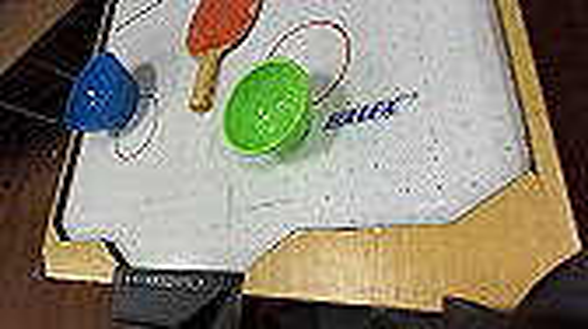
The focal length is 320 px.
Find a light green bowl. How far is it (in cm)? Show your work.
Location: (271, 106)
Opposite edges: (267, 61), (267, 152)
Apparent size = 152 - 61 = 91 px
Physical size ~ 10.4 cm
Distance = focal length * physical size / apparent size = 320 * 10.4 / 91 = 36.6 cm
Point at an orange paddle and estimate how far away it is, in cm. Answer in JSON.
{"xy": [222, 33], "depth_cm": 49.9}
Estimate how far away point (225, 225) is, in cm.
38.6
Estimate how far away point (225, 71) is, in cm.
48.0
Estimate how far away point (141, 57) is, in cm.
65.9
